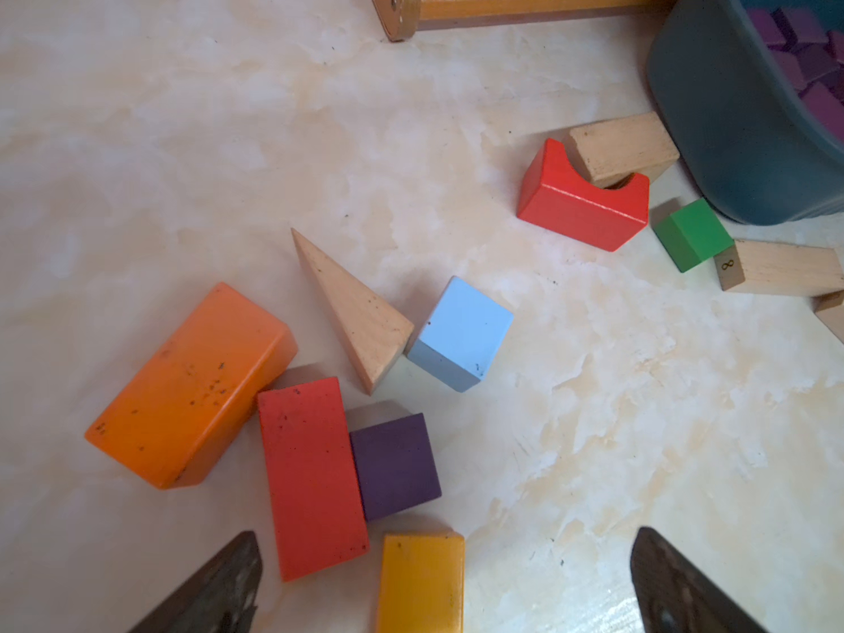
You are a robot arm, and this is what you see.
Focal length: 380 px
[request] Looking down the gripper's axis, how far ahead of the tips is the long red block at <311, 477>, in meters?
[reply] 0.036 meters
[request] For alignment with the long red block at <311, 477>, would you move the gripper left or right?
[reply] Left
